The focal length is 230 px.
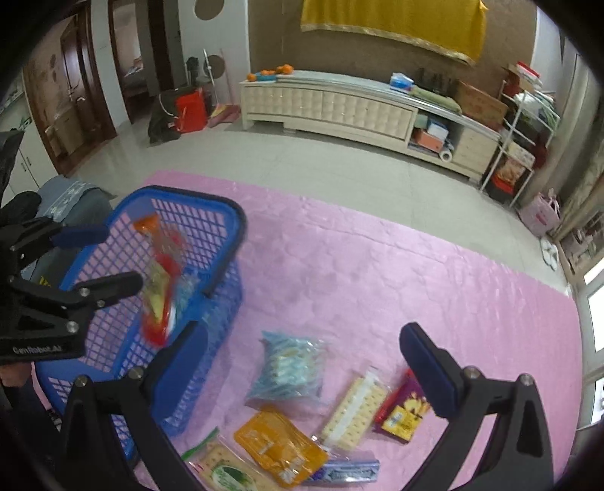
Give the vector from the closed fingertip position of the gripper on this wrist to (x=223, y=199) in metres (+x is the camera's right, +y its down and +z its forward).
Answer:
(-0.080, -0.090, 0.085)

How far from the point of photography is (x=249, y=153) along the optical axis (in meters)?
1.294

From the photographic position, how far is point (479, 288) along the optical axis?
0.993ft

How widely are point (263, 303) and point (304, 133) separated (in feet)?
4.736

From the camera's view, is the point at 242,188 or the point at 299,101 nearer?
the point at 242,188

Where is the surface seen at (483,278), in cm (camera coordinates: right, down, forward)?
(31.3, 4.2, 31.3)

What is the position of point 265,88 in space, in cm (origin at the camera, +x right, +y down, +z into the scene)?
(-24.8, -105.9, 120.2)

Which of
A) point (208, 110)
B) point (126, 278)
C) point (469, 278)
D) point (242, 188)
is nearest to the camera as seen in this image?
point (126, 278)

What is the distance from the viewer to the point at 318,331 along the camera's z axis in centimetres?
27.3

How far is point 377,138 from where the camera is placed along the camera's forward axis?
4.148ft

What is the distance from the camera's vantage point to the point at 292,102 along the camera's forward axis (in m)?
1.247

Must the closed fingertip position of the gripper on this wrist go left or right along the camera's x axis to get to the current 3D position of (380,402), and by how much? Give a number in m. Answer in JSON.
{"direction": "right", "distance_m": 0.086}

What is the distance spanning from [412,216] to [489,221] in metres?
0.568

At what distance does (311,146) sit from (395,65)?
0.855 metres

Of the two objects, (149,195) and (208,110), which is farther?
(208,110)

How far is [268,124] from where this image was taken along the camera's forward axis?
152.8 cm

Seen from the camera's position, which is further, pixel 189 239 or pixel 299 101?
pixel 299 101

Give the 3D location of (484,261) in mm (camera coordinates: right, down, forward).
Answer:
(332, 14, 332)

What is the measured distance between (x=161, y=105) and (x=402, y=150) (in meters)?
1.743

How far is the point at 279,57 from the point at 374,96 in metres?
0.826

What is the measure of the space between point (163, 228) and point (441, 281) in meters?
0.400

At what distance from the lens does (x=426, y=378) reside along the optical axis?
7.6 centimetres

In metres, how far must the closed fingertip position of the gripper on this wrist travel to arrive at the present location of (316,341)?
0.124

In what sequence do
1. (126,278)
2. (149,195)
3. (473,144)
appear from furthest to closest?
(473,144) > (149,195) > (126,278)

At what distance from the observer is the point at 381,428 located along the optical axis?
0.192 metres

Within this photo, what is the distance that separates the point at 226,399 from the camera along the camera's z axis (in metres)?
0.219

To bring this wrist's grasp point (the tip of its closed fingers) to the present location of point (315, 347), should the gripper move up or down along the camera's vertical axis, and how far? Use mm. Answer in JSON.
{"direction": "down", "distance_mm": 63}
